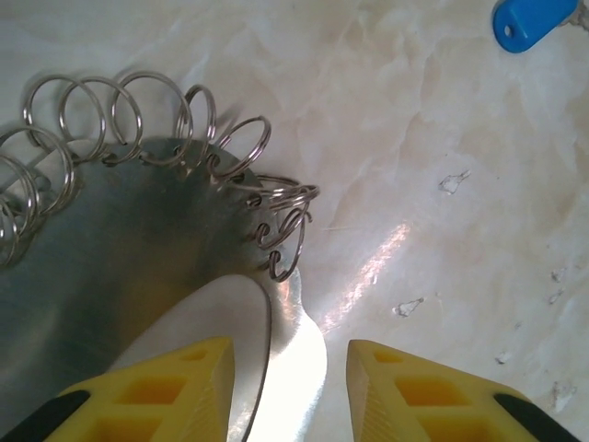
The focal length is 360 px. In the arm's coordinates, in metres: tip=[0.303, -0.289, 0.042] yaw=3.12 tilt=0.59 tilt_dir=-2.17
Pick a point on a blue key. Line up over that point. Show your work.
Blue key: at (522, 22)
Spot straight below the gripper: (267, 333)
Error right in the picture ≈ 0.107 m
Error up in the picture ≈ 0.120 m
Picture right, in the arm's axes = (cos(yaw), sin(yaw)) = (cos(3.12), sin(3.12)) = (-1.000, 0.022)
Picture up, in the arm's axes = (-sin(yaw), cos(yaw)) = (-0.022, -1.000)
Move = error right × picture right + error up × picture up = 0.107 × (-1.000, 0.022) + 0.120 × (-0.022, -1.000) = (-0.110, -0.118) m
Goal = tip + move = (0.303, -0.289) + (-0.110, -0.118) = (0.193, -0.407) m
Distance to move = √((-0.110)² + (-0.118)²) = 0.161 m
Lined up to begin with (within 0.02 m)? 0.161 ≥ 0.02, so no
